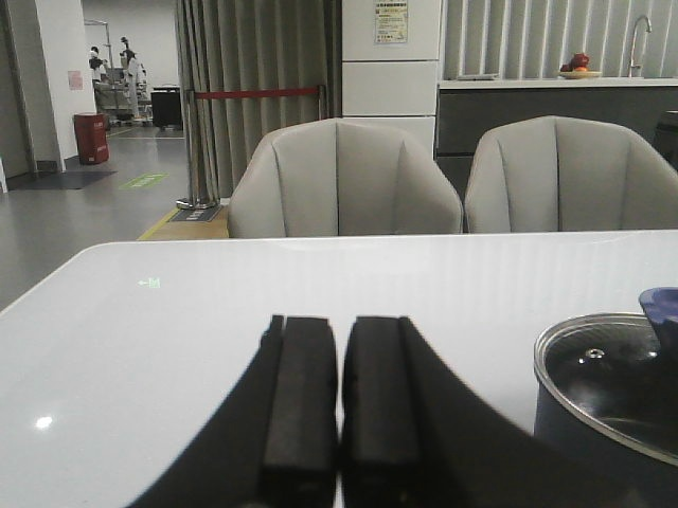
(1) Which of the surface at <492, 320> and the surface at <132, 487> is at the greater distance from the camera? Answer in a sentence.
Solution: Of the surface at <492, 320> and the surface at <132, 487>, the more remote from the camera is the surface at <492, 320>.
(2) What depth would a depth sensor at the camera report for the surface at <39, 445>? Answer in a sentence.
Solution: The surface at <39, 445> lies at roughly 0.399 m from the camera.
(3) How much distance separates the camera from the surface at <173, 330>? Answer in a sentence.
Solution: The surface at <173, 330> appears at a camera distance of 0.570 m.
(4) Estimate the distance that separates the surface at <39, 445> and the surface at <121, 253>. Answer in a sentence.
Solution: The estimated distance from the surface at <121, 253> to the surface at <39, 445> is 0.446 m.
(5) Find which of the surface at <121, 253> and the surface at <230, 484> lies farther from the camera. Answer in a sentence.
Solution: When the surface at <121, 253> and the surface at <230, 484> are compared by camera distance, the farther is the surface at <121, 253>.
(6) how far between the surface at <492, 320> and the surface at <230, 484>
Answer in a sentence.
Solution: Measured in 3D, the distance from the surface at <492, 320> to the surface at <230, 484> is 0.559 m.
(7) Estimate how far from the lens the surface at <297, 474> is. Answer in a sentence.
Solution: The surface at <297, 474> lies at roughly 0.070 m from the camera.
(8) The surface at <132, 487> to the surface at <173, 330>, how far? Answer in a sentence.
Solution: In the real scene, the surface at <132, 487> and the surface at <173, 330> are separated by 0.225 m, point to point.
